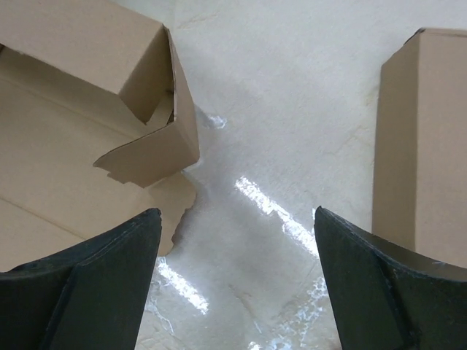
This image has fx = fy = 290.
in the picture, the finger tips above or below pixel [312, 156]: Below.
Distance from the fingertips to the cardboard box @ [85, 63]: 11.0 centimeters.
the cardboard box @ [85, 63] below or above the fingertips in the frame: Above.
